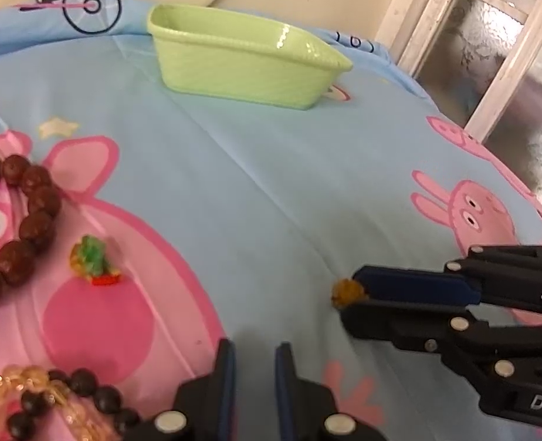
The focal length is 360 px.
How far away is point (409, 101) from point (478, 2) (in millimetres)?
326

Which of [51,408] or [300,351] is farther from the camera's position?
[300,351]

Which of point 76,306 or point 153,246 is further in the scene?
point 153,246

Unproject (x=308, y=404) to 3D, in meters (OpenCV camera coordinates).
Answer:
(0.010, 0.047, 0.084)

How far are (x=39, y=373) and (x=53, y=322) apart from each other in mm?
26

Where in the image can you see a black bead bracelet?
[84, 381]

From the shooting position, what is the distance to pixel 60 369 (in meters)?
0.098

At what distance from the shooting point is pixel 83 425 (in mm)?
85

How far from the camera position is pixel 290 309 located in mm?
148

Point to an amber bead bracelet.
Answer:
(2,428)

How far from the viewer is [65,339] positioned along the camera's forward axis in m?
0.106

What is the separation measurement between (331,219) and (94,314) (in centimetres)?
13.6

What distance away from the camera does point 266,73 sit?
272 millimetres

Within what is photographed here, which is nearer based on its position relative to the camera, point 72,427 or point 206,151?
point 72,427

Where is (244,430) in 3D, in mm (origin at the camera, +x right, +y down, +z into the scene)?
(-8, 68, 104)

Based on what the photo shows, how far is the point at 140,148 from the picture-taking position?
199 mm

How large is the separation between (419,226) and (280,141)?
11.3 cm

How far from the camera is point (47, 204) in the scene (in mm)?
136

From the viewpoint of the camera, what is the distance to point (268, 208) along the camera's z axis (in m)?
0.193
